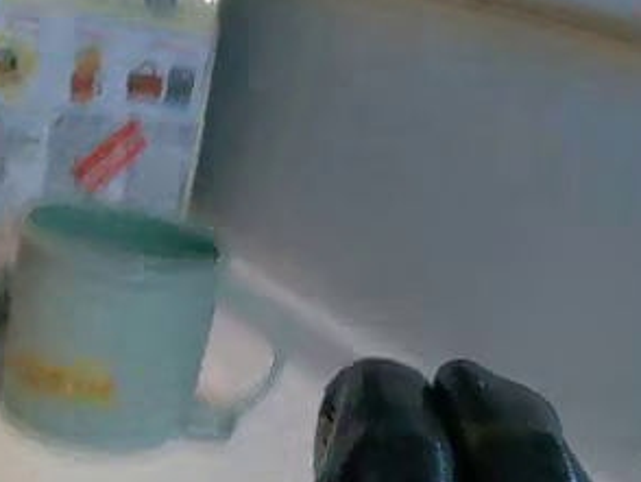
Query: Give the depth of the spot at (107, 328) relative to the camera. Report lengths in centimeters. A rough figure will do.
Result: about 33 centimeters
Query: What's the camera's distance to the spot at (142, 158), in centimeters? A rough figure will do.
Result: about 45 centimeters
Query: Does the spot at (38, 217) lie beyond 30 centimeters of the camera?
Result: yes
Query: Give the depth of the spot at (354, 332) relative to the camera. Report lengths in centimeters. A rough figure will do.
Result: about 45 centimeters
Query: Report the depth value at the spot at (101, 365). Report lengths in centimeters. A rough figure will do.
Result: about 33 centimeters
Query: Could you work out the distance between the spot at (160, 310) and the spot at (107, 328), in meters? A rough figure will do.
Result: about 0.02 meters
